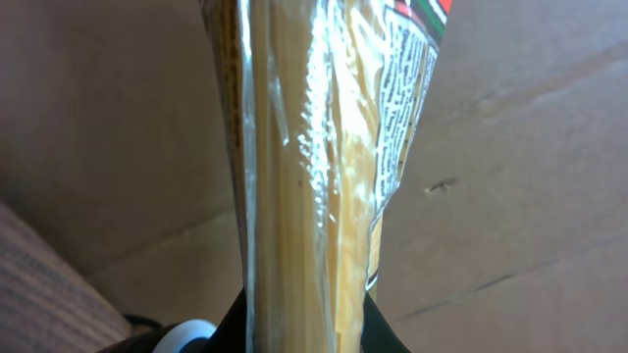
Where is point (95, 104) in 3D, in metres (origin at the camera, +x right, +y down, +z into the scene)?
(-0.115, -0.038, 0.169)

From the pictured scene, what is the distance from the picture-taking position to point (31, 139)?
6.84 inches

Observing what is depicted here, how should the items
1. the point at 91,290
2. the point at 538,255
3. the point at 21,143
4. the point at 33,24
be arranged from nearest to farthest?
1. the point at 33,24
2. the point at 21,143
3. the point at 91,290
4. the point at 538,255

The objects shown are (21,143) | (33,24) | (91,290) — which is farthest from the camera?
(91,290)

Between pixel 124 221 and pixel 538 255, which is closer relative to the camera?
pixel 124 221

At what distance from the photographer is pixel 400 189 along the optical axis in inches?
7.66

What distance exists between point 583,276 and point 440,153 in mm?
155

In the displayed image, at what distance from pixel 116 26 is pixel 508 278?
28.9 cm

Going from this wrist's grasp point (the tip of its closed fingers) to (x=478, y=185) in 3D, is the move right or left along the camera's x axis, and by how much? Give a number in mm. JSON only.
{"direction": "right", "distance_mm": 104}

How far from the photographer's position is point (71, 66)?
161mm

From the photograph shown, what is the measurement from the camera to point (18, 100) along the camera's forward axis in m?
0.166

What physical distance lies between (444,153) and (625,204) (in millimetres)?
133

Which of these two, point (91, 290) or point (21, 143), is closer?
point (21, 143)

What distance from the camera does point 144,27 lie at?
0.156m

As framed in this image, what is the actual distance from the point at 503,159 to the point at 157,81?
0.661 feet

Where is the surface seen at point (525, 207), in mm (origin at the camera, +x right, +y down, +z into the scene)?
(138, 21, 204)

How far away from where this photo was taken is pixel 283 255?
62 mm

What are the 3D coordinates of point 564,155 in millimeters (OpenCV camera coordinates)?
(154, -12, 191)

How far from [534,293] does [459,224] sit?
92 millimetres

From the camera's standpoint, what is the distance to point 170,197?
19.0cm

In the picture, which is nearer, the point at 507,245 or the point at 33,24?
the point at 33,24

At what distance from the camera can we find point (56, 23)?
0.153 metres

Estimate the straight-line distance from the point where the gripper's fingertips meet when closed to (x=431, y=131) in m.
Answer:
0.126

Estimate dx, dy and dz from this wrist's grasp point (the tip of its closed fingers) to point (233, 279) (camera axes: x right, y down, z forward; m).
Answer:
(-0.053, 0.036, 0.121)

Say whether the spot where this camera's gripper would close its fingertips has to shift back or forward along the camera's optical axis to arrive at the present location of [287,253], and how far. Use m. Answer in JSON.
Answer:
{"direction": "back", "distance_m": 0.033}

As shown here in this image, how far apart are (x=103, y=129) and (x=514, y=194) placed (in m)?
0.247

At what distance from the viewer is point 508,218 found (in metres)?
0.206
